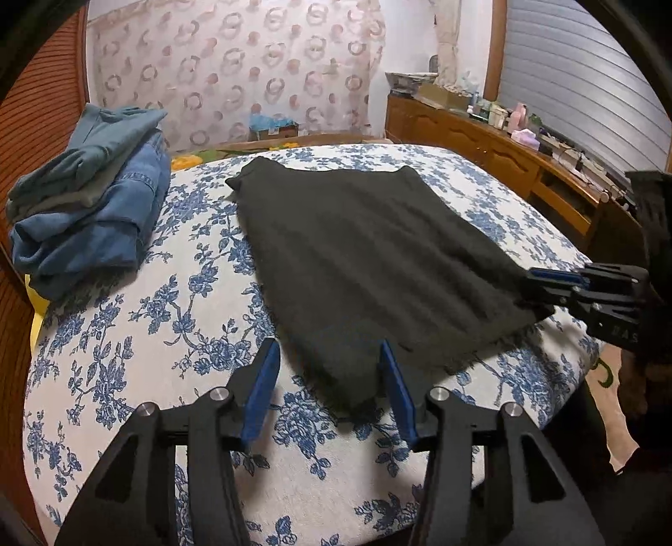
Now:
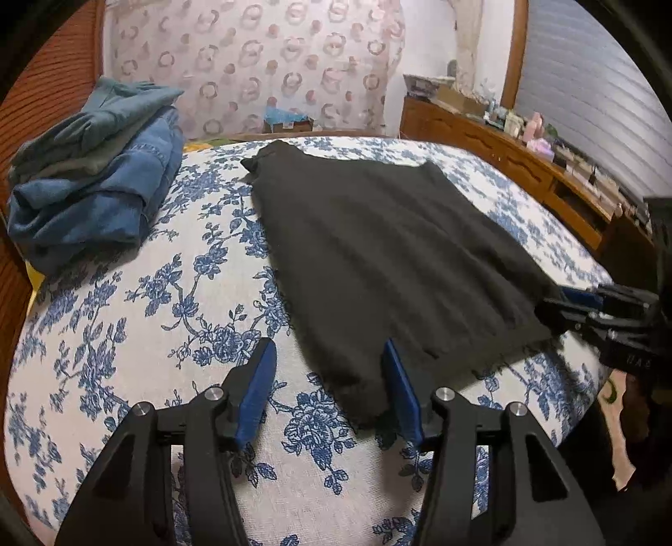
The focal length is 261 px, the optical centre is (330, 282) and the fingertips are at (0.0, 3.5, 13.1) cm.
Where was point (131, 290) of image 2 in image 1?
[134, 310]
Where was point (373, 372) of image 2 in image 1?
[355, 372]
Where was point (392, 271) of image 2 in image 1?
[365, 280]
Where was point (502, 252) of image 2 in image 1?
[475, 251]
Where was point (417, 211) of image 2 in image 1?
[391, 218]
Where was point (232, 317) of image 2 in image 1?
[225, 330]
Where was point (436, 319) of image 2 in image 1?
[408, 318]
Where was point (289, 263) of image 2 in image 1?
[274, 278]
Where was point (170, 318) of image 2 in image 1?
[171, 334]
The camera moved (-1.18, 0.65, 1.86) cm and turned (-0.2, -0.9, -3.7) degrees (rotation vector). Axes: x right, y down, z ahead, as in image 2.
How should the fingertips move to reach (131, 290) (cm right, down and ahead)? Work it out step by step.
Same point in image 1: (134, 310)
Lens distortion: too large to triangulate
Depth by eye ≈ 14.9 cm
Right of the camera ≈ -14.4 cm
Down from the camera ≈ 0.5 cm
From the fingertips = (right, down, depth) - fingertips = (-14.4, 0.5, 14.9) - (0.0, 3.5, 13.1) = (-14.4, -3.0, 1.8) cm
If I closed now, would that point be between the fingertips? no
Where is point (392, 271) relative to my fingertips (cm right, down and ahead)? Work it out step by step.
Same point in image 1: (365, 280)
Lens distortion: small
With the camera's turn undone = (365, 280) rotated by (0.2, 0.9, 3.7) degrees = (369, 281)
Disparity in x = 369 - 392 = -23 px
Pixels from centre = 369 - 330 = 39 px
Depth = (focal length · move right - pixels from centre · move ahead) / disparity = (261 · (-1.18) - 39 · 1.86) / (-23) = (-307.98 - 72.54) / (-23) = -380.52 / (-23) = 16.5 cm
Right of the camera ≈ 4.1 cm
Down from the camera ≈ -0.8 cm
From the fingertips = (right, down, depth) - fingertips = (4.1, -0.8, 16.5) - (0.0, 3.5, 13.1) = (4.1, -4.3, 3.4) cm
If I closed now, would that point be between the fingertips? no
